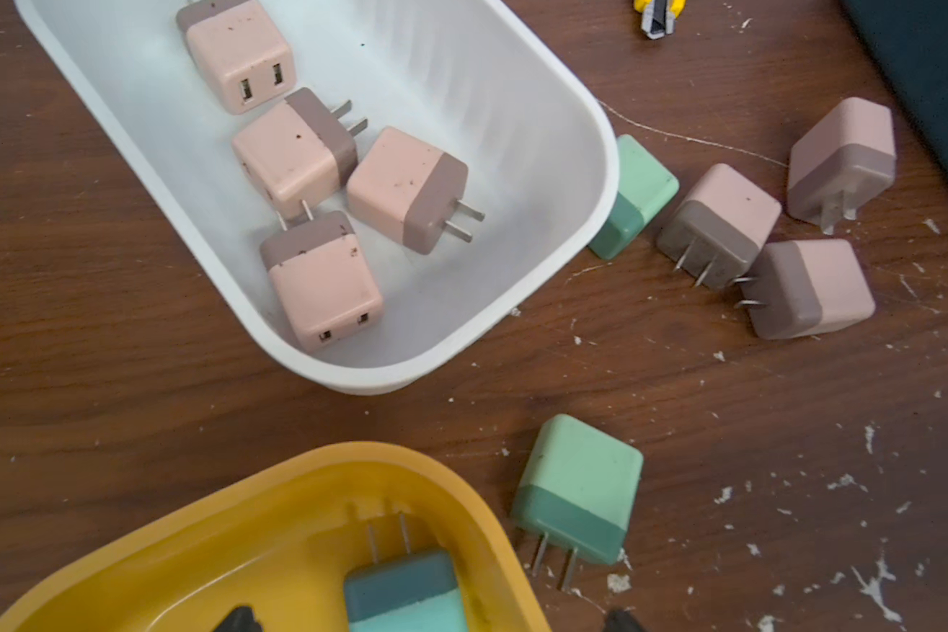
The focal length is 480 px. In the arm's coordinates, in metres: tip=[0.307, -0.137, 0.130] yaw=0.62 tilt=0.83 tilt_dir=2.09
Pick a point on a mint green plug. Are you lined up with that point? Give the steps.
Mint green plug: at (646, 180)
Going straight down, the gripper lands at: (398, 582)
Gap right in the picture: about 0.120 m
Gap up in the picture: about 0.168 m
Picture right, in the arm's axes = (cos(yaw), sin(yaw)) = (cos(0.62), sin(0.62)) = (0.814, 0.581)
Picture up, in the arm's axes = (-sin(yaw), cos(yaw)) = (-0.581, 0.814)
Move = gap right * picture right + gap up * picture up = 0.120 * (0.814, 0.581) + 0.168 * (-0.581, 0.814) = (0.000, 0.206) m
Target = tip + move = (0.307, -0.137) + (0.000, 0.206) = (0.307, 0.069) m
Length of the move = sqrt(0.000^2 + 0.206^2) = 0.206 m
Lined up (within 0.02 m)? 0.206 >= 0.02, so no
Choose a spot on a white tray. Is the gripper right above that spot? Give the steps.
White tray: at (405, 39)
Going straight down, the gripper lands at: (398, 582)
Gap right in the picture: about 0.000 m
Gap up in the picture: about 0.251 m
Picture right, in the arm's axes = (cos(yaw), sin(yaw)) = (cos(0.62), sin(0.62)) = (0.814, 0.581)
Picture up, in the arm's axes = (-sin(yaw), cos(yaw)) = (-0.581, 0.814)
Move = gap right * picture right + gap up * picture up = 0.000 * (0.814, 0.581) + 0.251 * (-0.581, 0.814) = (-0.146, 0.204) m
Target = tip + move = (0.307, -0.137) + (-0.146, 0.204) = (0.161, 0.067) m
Length of the move = sqrt((-0.146)^2 + 0.204^2) = 0.251 m
Lined up (within 0.02 m)? 0.251 >= 0.02, so no
